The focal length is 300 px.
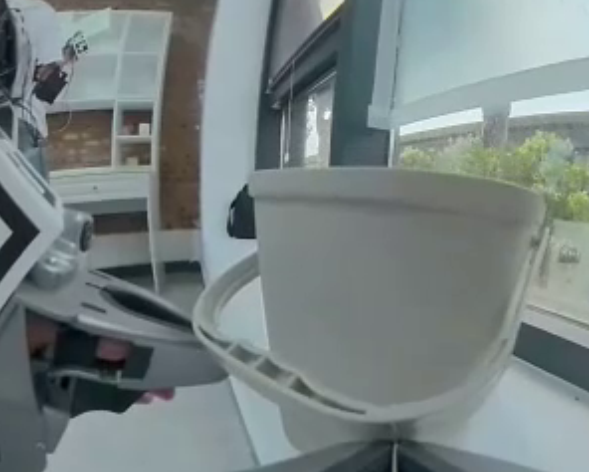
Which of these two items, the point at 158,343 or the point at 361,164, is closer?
the point at 158,343

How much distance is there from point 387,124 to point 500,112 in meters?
0.283

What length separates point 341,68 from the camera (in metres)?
0.656

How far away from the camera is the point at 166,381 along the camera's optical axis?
0.153 metres

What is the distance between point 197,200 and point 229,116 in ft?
3.700

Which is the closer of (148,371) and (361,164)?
(148,371)

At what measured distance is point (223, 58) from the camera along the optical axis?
140.2cm

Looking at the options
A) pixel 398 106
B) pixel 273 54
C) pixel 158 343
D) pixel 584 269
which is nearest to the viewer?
pixel 158 343

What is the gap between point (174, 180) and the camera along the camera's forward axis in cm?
238.1

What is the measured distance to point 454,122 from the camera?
499mm

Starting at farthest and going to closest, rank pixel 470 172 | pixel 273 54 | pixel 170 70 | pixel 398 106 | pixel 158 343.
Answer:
pixel 170 70, pixel 273 54, pixel 398 106, pixel 470 172, pixel 158 343

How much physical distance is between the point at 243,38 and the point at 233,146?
0.521 m

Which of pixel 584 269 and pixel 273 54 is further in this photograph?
pixel 273 54

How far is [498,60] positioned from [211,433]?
1.111 m

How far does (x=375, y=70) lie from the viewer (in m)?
0.637

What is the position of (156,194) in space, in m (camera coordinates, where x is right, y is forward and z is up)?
(-1.021, 2.319, 0.320)

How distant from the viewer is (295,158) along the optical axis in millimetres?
1420

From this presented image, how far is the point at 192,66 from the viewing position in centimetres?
231.3

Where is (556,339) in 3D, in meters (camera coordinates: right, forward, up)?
(0.276, 0.227, -0.105)

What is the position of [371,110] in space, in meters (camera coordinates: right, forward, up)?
(0.153, 0.646, 0.281)

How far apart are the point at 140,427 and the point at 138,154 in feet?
5.863

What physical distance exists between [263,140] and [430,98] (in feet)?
3.421

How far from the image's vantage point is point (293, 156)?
1436mm
